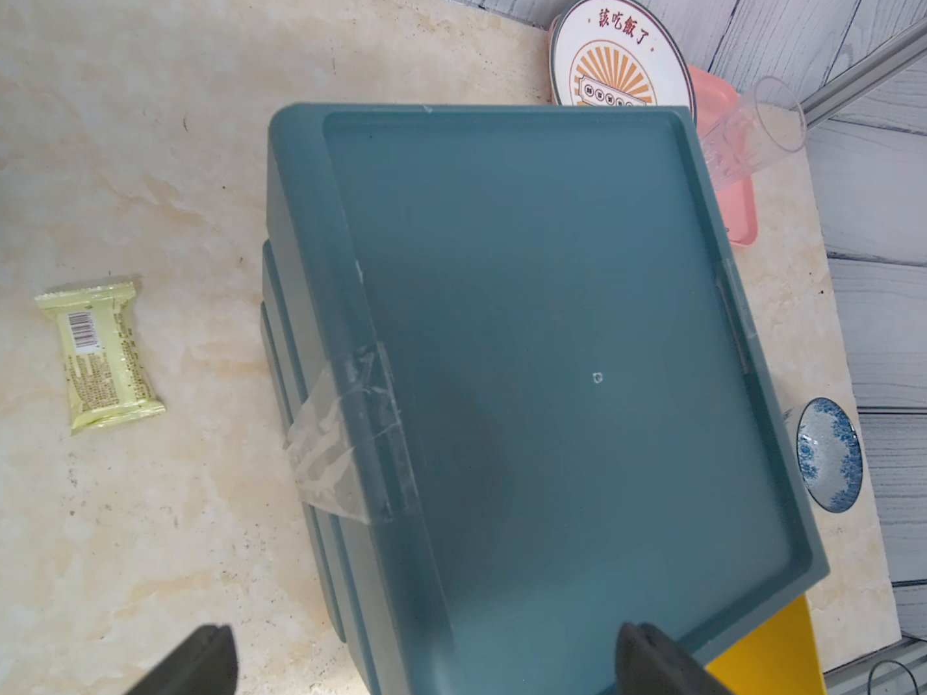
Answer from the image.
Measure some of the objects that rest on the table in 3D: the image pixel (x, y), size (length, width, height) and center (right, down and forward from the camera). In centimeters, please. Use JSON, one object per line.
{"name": "yellow snack packet", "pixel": [108, 385], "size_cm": [8.8, 5.4, 1.8], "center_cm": [-23.7, 0.5, 26.2]}

